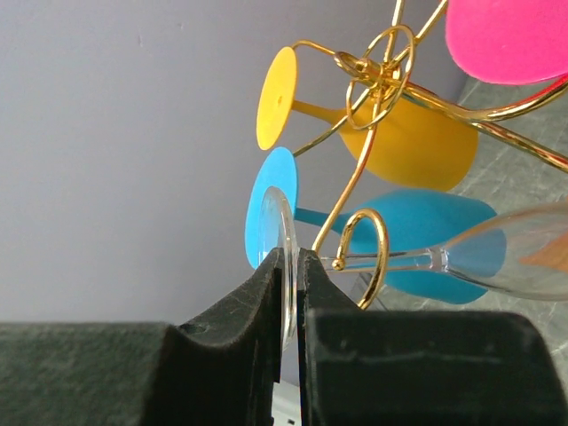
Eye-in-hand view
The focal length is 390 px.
Q: How far back from the lens is the spot at pixel (201, 23) (mm)? No need to be exact.
A: Approx. 472 mm
Q: What's the 3D distance the spot at pixel (45, 108) to the spot at pixel (532, 60) (mm)? No need to be exact.
A: Approx. 525 mm
Q: Quick one: depth of the spot at pixel (362, 140) (mm)? No need to be exact.
A: Approx. 298 mm
Q: Ranking the spot at pixel (275, 164) and the spot at pixel (196, 56) by distance from the camera, which comes out farther?
A: The spot at pixel (196, 56)
Q: What is the depth value of the spot at pixel (184, 250) (mm)? No need to be exact.
A: Approx. 599 mm
Q: The spot at pixel (196, 56) and the spot at pixel (275, 164): distance (mm)? No need to be exact.
A: Approx. 314 mm
